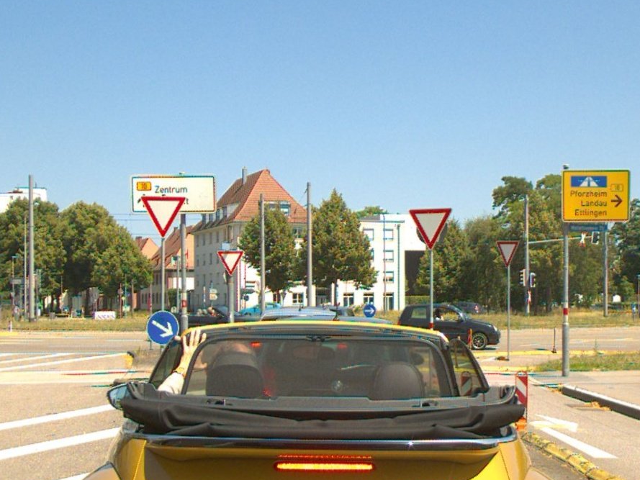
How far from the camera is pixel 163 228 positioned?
21277 millimetres

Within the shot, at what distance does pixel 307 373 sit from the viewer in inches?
181

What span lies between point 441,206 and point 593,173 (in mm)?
5677

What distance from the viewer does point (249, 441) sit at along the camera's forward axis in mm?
3556

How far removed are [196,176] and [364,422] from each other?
22.2 m

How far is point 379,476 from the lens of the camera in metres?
3.39

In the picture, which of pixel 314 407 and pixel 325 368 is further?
pixel 325 368

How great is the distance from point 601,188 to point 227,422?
23174 millimetres

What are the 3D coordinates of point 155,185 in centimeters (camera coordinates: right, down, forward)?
(-360, -114, 2546)

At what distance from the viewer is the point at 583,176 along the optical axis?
1017 inches

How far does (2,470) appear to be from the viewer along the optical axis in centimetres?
1096

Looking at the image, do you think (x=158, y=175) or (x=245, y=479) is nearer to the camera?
(x=245, y=479)

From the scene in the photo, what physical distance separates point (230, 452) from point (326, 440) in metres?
0.32

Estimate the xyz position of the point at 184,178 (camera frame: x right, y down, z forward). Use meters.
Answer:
(-2.97, -1.29, 25.59)

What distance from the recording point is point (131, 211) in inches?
980

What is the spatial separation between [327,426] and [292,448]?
0.29m

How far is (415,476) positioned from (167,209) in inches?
718

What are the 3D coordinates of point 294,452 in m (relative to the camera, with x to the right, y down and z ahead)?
(-0.07, 0.58, 3.30)

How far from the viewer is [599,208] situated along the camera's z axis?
25789 mm

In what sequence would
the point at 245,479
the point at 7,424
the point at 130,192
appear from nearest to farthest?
the point at 245,479 < the point at 7,424 < the point at 130,192

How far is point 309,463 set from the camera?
3446 millimetres

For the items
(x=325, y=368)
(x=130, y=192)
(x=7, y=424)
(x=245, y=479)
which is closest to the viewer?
(x=245, y=479)

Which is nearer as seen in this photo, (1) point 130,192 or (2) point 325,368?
(2) point 325,368
